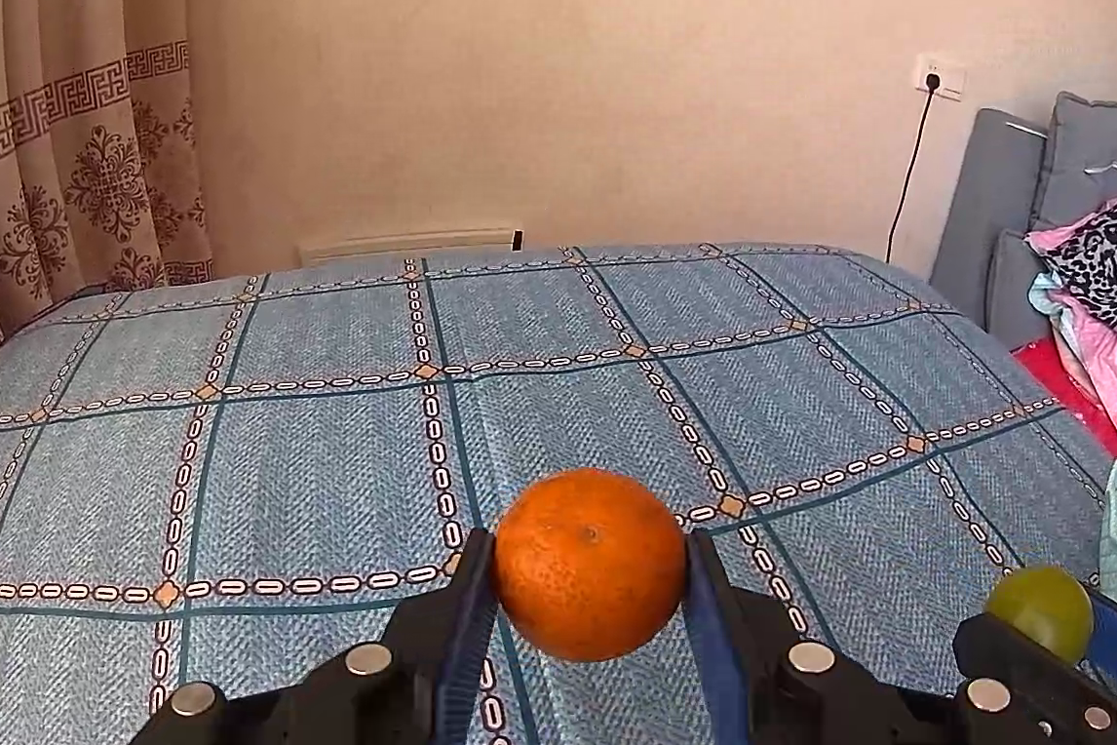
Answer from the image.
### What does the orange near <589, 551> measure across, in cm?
~3.7 cm

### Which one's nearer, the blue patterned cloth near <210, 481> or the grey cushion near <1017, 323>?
The blue patterned cloth

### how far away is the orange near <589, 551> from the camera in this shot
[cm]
~10.6 cm

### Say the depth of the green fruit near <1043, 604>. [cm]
~11.2 cm

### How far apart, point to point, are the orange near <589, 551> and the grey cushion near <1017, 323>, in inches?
~62.7 in

